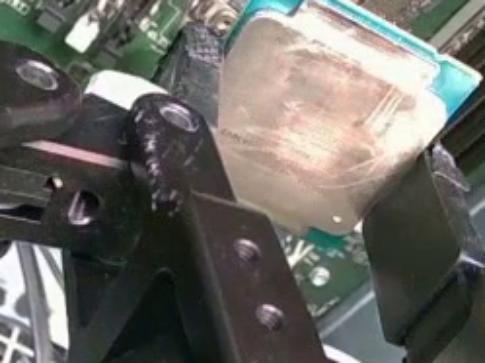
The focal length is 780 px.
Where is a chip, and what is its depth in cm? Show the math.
Pixel: (339, 127)
Edge pixels: (224, 60), (408, 165)
Span in pixels = sqrt((408 - 224)^2 + (165 - 60)^2) = 212 px
Actual span ≈ 4.1 cm
Depth = focal length * actual span / span in pixels = 780 * 4.1 / 212 = 15.1 cm
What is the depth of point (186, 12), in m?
0.246
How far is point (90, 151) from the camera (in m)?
0.106
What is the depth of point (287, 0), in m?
0.132
